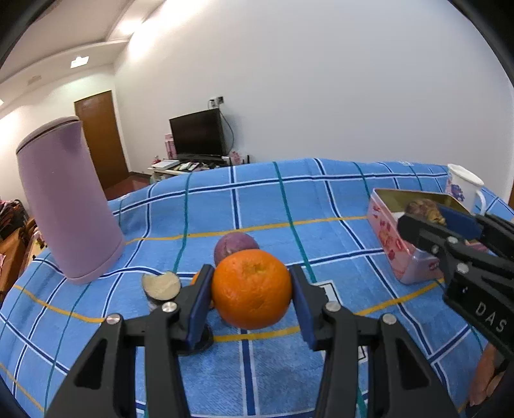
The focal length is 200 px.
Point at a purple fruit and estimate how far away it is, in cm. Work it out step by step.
Location: (231, 243)
Edge pixels: (213, 253), (251, 237)
Apparent size = sqrt((251 - 213)^2 + (253 - 237)^2) = 41 px
Actual size: about 4.1 cm
Distance from the camera = focal length * actual size / apparent size = 200 * 4.1 / 41 = 20.0 cm
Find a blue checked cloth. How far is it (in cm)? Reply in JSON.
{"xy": [270, 375], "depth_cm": 11.5}
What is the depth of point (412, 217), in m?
0.10
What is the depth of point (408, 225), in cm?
10.0
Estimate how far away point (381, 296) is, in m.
0.16
